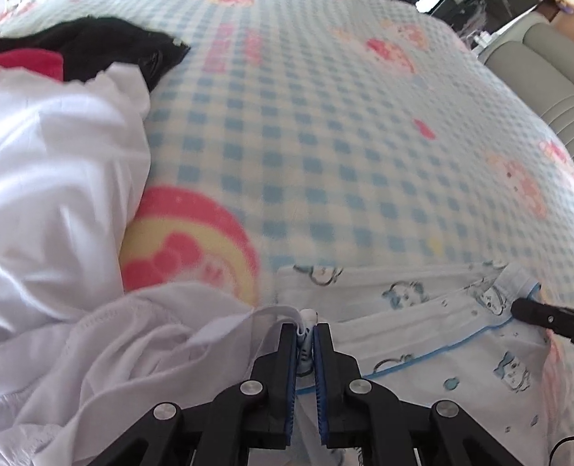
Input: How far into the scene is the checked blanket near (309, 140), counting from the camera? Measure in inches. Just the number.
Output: 9.3
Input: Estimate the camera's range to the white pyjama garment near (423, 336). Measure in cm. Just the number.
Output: 14.9
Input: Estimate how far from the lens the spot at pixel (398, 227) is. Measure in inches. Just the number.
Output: 8.3
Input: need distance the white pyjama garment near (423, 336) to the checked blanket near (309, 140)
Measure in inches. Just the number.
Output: 7.0
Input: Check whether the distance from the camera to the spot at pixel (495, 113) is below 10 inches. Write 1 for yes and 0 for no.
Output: 0
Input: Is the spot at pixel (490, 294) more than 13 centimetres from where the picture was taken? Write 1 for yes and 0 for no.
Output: 1
